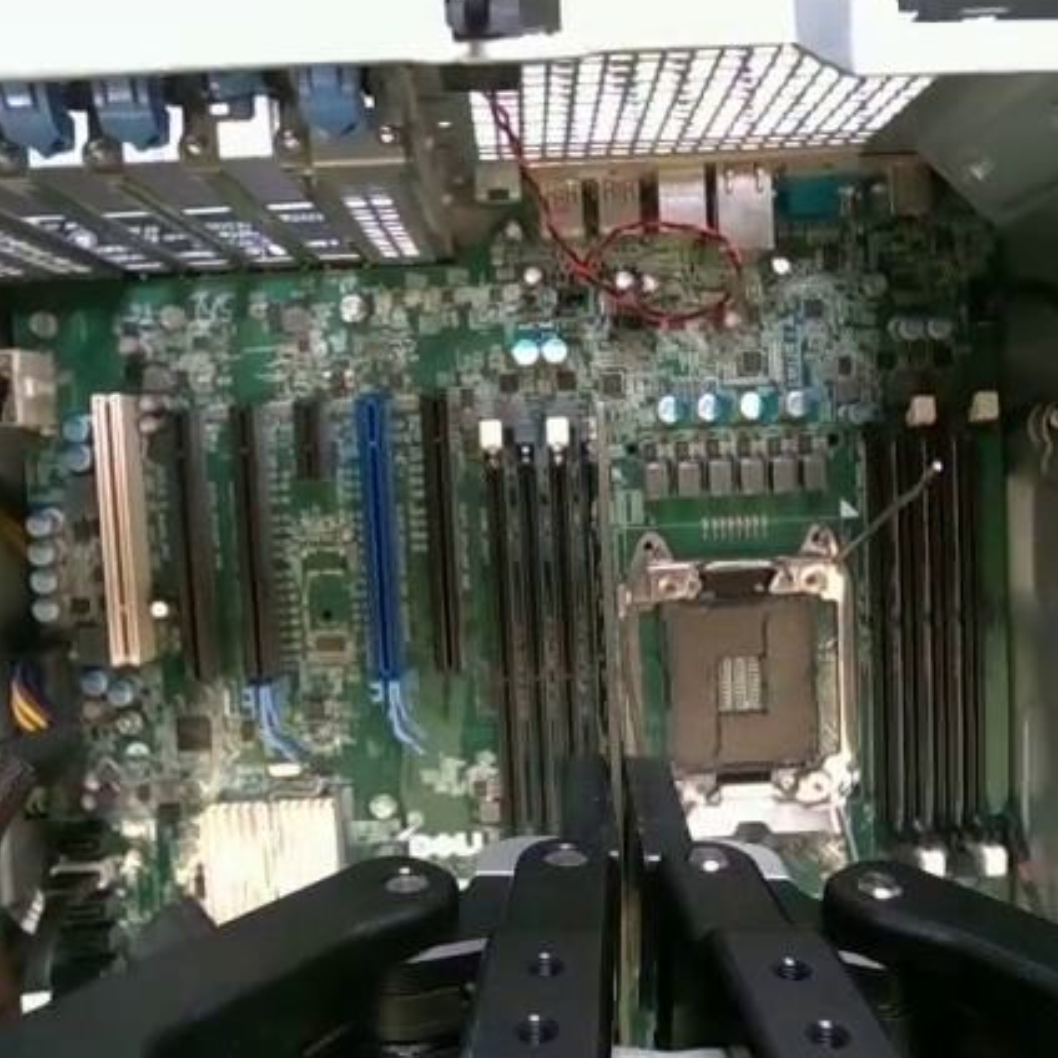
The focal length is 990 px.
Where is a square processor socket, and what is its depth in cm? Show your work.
Position in the image: (742, 662)
Endpoints: (740, 606), (744, 770)
Size in pixels = √((744 − 740)² + (770 − 606)²) = 164 px
Physical size ≈ 5.6 cm
Distance = focal length × physical size ÷ size in pixels = 990 × 5.6 ÷ 164 = 33.8 cm
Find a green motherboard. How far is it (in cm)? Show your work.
Position in the image: (407, 475)
Endpoints: (43, 592), (1001, 518)
Size in pixels = √((1001 − 43)² + (592 − 518)²) = 961 px
Physical size ≈ 31.9 cm
Distance = focal length × physical size ÷ size in pixels = 990 × 31.9 ÷ 961 = 32.9 cm
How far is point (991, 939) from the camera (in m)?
0.09
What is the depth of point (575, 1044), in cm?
7.4
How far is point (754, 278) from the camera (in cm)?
32.3
